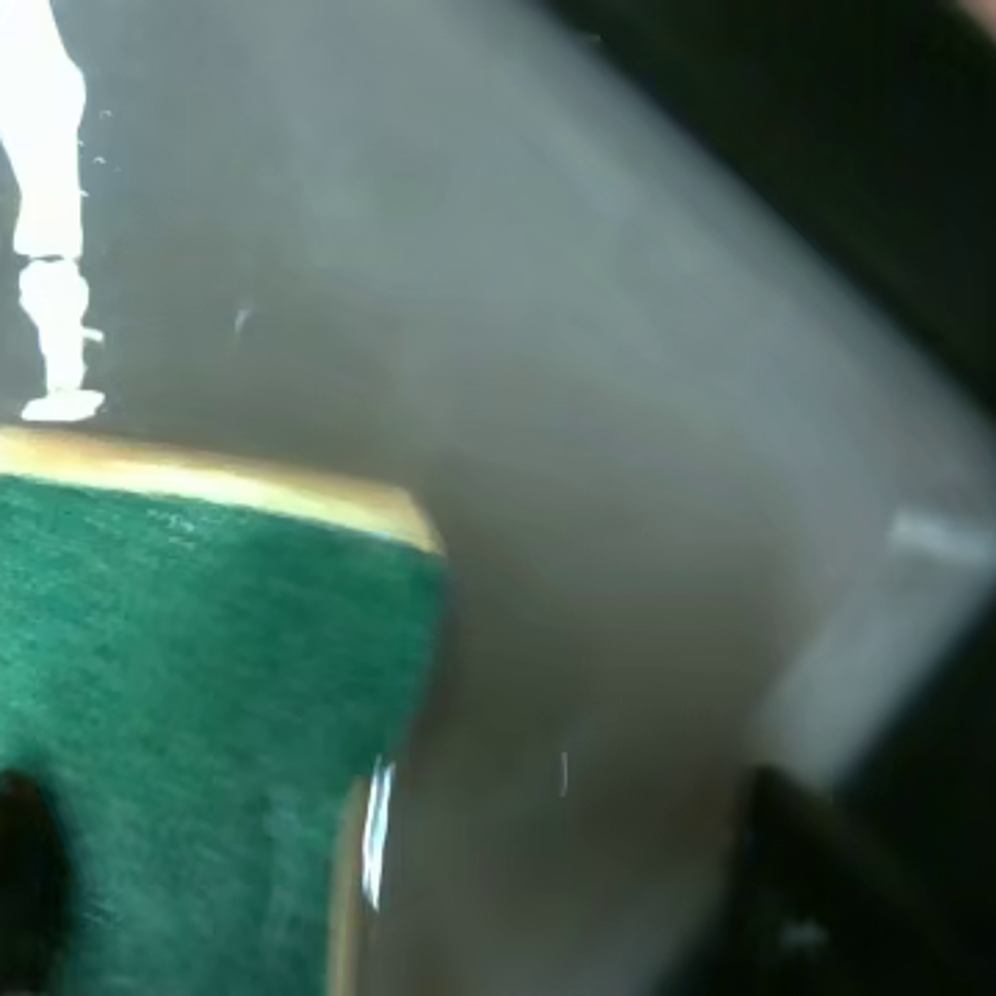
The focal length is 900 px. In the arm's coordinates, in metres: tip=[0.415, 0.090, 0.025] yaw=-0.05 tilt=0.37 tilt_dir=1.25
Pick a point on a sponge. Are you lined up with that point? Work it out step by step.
Sponge: at (172, 604)
Where the gripper would land: (379, 800)
Error right in the picture ≈ -0.022 m
Error up in the picture ≈ 0.022 m
Picture right, in the arm's axes = (cos(yaw), sin(yaw)) = (cos(-0.05), sin(-0.05)) = (0.999, -0.050)
Picture up, in the arm's axes = (-sin(yaw), cos(yaw)) = (0.050, 0.999)
Move = error right · picture right + error up · picture up = -0.022 · (0.999, -0.050) + 0.022 · (0.050, 0.999) = (-0.021, 0.023) m
New position = tip + move = (0.415, 0.090) + (-0.021, 0.023) = (0.394, 0.113) m
Distance to move = √((-0.021)² + 0.023²) = 0.031 m
Lined up (within 0.02 m)? 0.031 ≥ 0.02, so no
